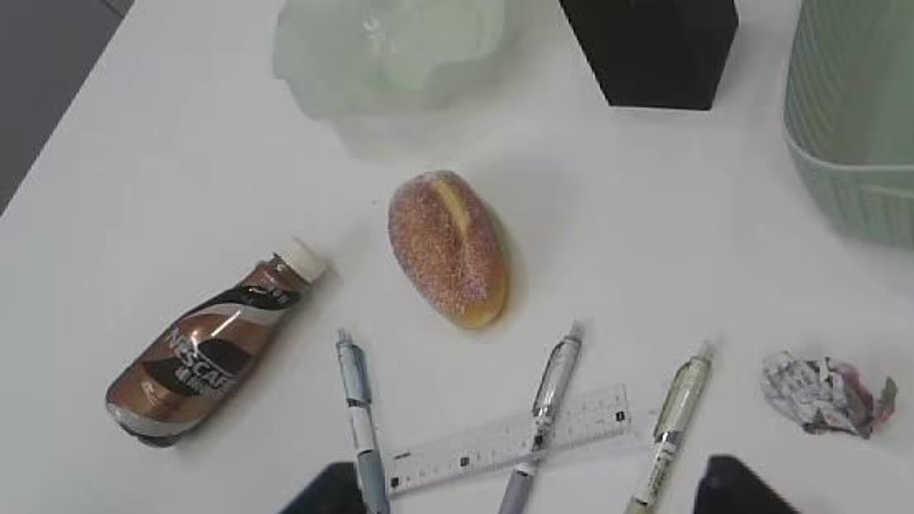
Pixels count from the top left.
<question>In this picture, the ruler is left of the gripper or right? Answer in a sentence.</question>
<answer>For the ruler, it's right.</answer>
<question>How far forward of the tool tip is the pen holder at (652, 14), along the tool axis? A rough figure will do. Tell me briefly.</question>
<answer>Around 376 millimeters forward.</answer>
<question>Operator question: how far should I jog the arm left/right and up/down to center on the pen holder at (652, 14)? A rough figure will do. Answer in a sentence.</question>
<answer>Translate 78 millimeters right and 37 millimeters up.</answer>
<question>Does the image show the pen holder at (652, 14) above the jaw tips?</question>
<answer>Yes.</answer>
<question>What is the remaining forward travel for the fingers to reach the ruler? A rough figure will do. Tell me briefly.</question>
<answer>About 277 millimeters along the axis.</answer>
